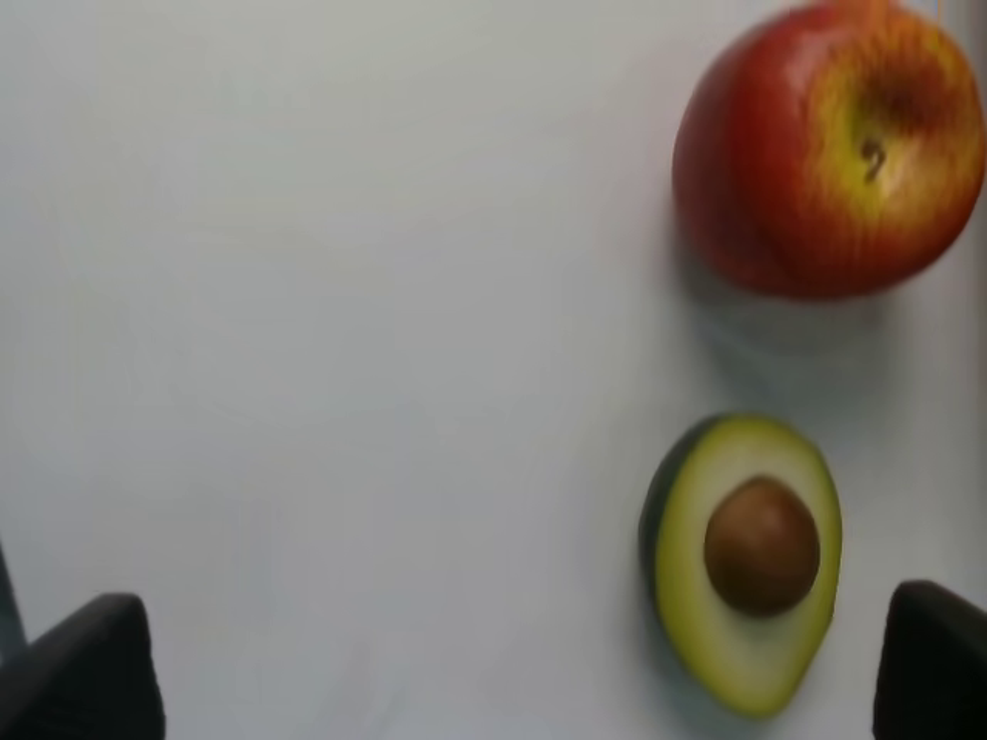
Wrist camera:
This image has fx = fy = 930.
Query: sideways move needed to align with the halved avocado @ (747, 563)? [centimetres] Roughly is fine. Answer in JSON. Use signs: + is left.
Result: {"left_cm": -6}
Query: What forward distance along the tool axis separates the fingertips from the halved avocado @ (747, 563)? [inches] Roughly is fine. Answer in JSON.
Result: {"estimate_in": 4}
